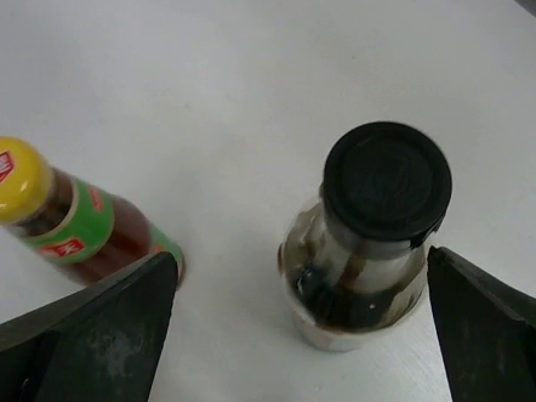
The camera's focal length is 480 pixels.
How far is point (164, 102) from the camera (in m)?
0.401
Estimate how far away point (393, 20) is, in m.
0.435
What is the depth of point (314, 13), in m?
0.435
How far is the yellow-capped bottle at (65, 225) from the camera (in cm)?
21.8
